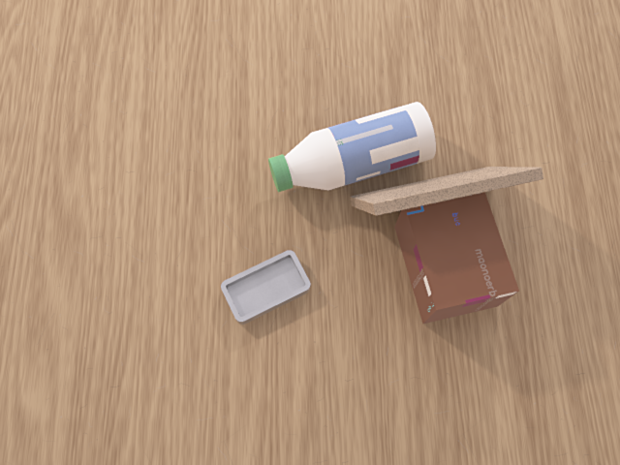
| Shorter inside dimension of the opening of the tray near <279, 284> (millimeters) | 30 mm |
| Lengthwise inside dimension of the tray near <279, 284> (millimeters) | 60 mm |
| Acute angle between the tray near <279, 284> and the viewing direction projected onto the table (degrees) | 62 deg |
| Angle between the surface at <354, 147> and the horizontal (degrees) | 17 deg |
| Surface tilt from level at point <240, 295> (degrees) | 0 deg |
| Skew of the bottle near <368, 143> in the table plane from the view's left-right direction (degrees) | 18 deg |
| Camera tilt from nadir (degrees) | 19 deg |
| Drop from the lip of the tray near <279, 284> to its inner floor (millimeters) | 8 mm |
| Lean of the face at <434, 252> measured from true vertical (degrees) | 90 deg |
